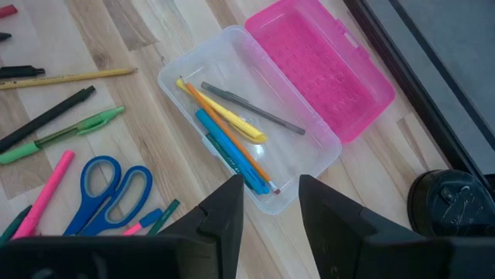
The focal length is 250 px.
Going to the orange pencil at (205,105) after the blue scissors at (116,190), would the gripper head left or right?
right
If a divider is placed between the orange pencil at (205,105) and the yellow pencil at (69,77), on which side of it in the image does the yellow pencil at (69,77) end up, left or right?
left
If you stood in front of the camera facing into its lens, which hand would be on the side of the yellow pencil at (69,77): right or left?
right
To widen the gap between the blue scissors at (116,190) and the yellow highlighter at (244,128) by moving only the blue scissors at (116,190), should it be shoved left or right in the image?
left
